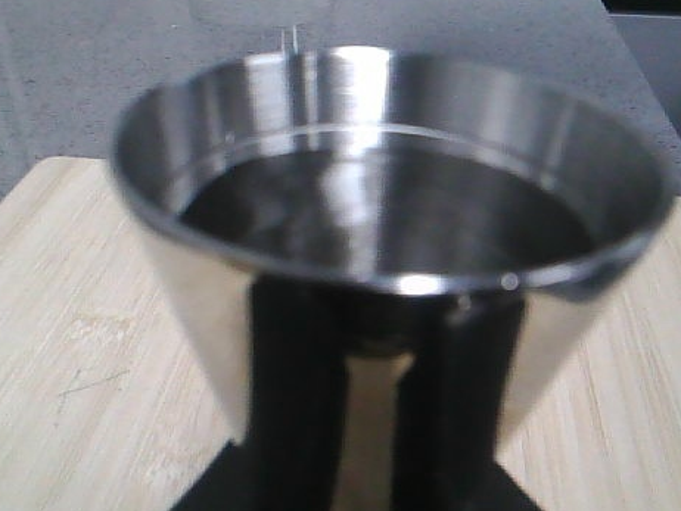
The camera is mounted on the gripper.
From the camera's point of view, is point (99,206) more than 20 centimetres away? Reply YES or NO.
YES
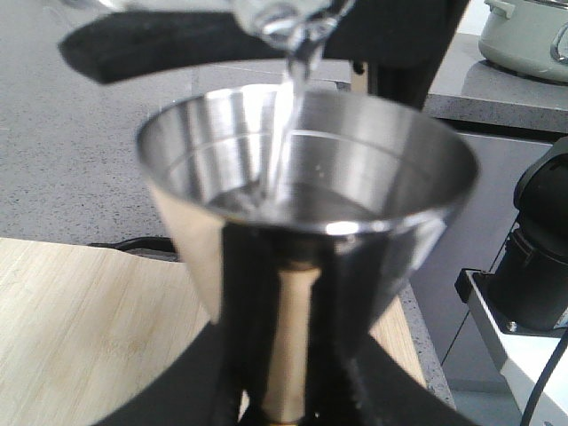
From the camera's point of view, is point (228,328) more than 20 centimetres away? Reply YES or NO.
NO
